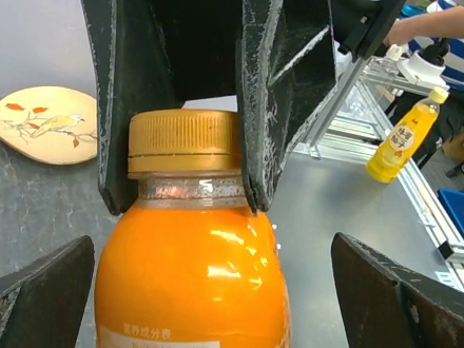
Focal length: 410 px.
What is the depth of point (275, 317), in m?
0.11
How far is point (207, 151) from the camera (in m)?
0.11
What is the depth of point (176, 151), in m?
0.11
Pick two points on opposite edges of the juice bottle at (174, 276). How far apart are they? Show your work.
Real size ≈ 5.4 cm
Edge pixels: (95, 280), (282, 272)
Size in pixels = √((282 − 95)² + (280 − 272)²) = 187 px
